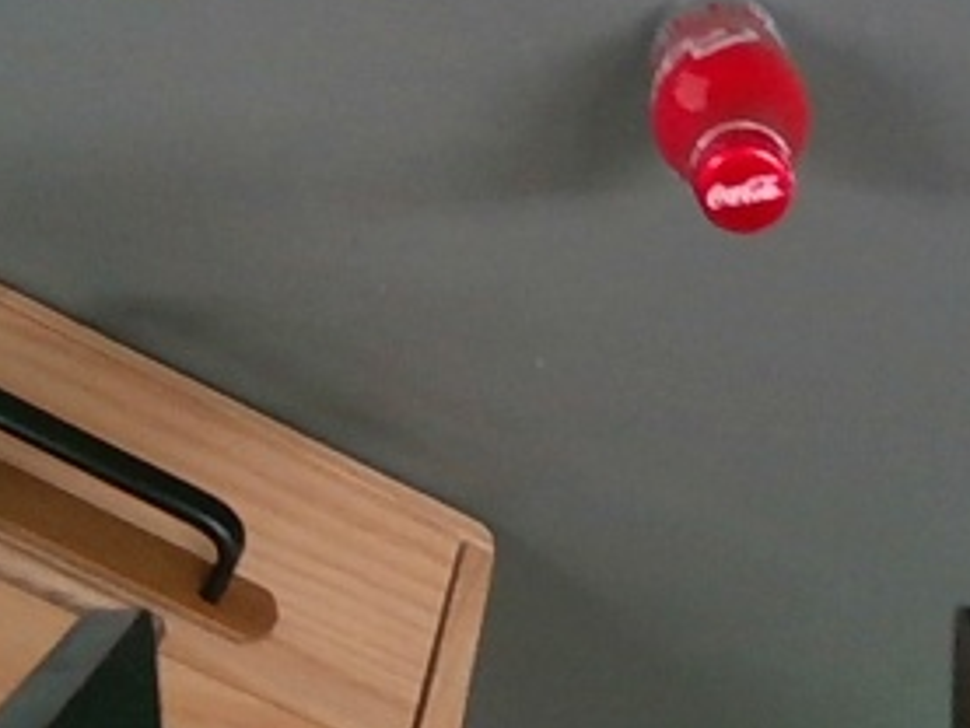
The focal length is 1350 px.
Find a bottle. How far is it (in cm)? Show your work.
Position in the image: (730, 110)
Edge pixels: (653, 117), (807, 117)
Apparent size = 807 − 653 = 154 px
True size ≈ 4.9 cm
Distance = focal length × true size ÷ apparent size = 1350 × 4.9 ÷ 154 = 43.0 cm
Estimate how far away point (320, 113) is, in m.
0.551
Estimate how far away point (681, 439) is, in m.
0.596
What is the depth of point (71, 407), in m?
0.520
